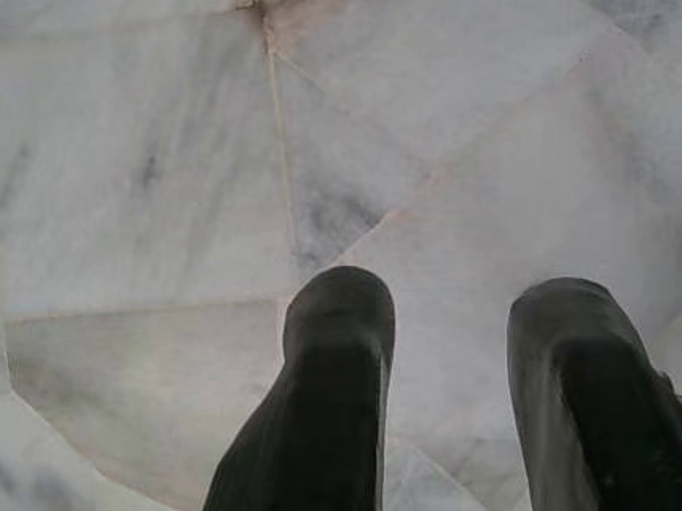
Tell me how far into the scene point (x=332, y=117) sits, measured from the camera. Use millimetres. A rough figure will do.
=> 659mm
I'm trying to tell which is farther from the camera, point (x=665, y=169) or point (x=193, y=8).
=> point (x=193, y=8)
At what distance from the camera does point (x=410, y=129) appear (millimetres)? A rough figure will do.
=> 640mm
Give me the depth of point (x=418, y=378). Use millimetres. A rough figure will do.
=> 646mm
